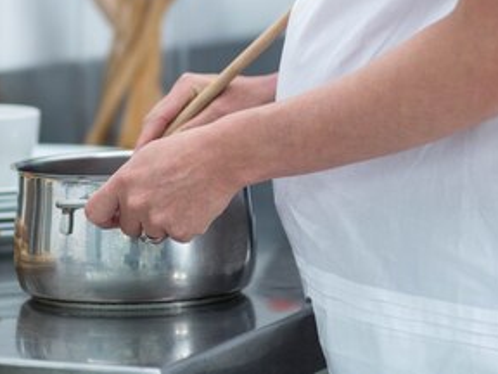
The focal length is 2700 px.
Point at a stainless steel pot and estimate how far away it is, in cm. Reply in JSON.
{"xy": [113, 253], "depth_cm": 214.0}
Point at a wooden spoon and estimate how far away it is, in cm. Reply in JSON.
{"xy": [134, 45], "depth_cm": 301.4}
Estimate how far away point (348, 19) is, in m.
1.989
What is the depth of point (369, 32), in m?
1.971
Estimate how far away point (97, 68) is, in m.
3.075
